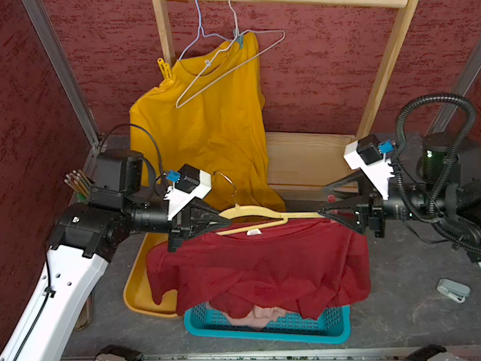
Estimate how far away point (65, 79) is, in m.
1.048
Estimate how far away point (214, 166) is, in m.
1.044
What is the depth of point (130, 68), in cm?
104.7
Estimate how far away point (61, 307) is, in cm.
41.8
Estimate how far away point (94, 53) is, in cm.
101.8
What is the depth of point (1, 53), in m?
0.797
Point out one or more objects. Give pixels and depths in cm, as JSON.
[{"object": "white wire hanger", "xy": [252, 57], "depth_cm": 91.4}, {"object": "pink printed t-shirt", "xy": [259, 317], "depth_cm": 80.8}, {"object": "small grey device", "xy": [447, 288], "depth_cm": 87.8}]
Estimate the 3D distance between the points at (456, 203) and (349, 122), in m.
0.779
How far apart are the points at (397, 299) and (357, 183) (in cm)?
48.3
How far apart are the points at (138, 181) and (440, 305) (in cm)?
79.7
